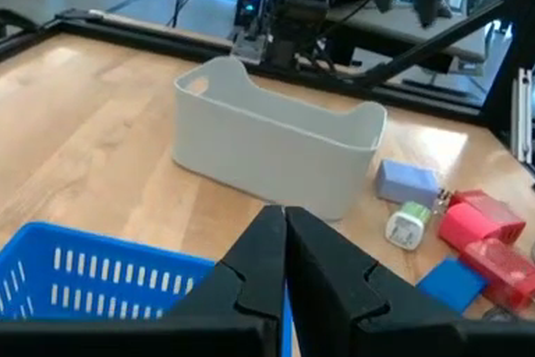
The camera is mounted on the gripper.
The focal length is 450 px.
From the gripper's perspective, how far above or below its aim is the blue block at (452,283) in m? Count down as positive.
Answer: +0.170
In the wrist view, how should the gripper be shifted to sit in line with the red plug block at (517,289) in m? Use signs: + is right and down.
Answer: [+0.204, +0.170]
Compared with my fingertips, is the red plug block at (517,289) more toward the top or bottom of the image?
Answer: bottom
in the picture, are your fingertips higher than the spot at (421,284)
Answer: yes
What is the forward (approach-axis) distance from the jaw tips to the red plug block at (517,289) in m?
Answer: 0.192
